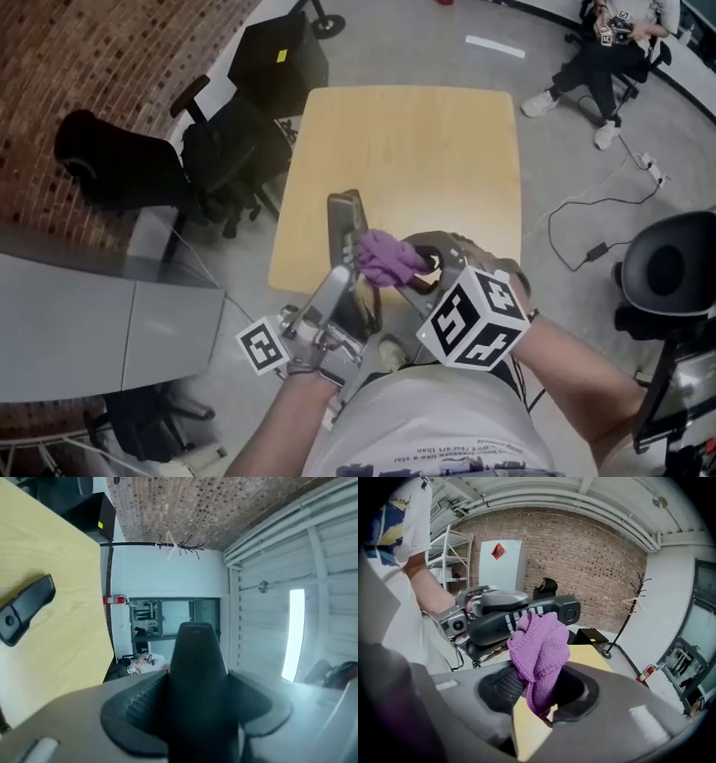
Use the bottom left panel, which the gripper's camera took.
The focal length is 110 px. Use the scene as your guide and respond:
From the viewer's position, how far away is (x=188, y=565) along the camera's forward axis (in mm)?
2290

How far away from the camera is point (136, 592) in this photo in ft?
7.238

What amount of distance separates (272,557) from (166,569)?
202.5 centimetres

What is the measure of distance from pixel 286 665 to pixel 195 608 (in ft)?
6.876

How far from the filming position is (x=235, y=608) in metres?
2.412

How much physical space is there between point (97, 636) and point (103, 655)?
0.109m

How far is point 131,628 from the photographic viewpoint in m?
2.412

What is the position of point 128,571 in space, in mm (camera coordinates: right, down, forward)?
(-1031, -961, 2120)

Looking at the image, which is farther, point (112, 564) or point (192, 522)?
point (112, 564)

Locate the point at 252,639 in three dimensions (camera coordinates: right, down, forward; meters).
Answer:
(1.504, 0.430, 2.042)

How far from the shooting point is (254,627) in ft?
6.560

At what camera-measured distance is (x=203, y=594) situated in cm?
241.3

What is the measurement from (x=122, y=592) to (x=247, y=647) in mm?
2877

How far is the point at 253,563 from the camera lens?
6.102 feet

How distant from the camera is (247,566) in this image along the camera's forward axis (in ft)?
6.686

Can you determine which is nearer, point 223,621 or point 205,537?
point 205,537

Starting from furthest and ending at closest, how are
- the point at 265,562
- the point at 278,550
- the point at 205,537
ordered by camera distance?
the point at 205,537 > the point at 265,562 > the point at 278,550

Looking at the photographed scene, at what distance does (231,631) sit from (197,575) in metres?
1.497

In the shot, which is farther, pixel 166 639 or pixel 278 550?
pixel 166 639

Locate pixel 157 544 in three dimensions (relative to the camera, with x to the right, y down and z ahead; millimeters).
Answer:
(-333, -1086, 1478)

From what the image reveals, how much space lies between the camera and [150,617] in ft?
8.141

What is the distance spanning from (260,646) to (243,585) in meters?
1.381

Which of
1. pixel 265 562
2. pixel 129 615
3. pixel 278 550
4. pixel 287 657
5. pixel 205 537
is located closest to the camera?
pixel 287 657
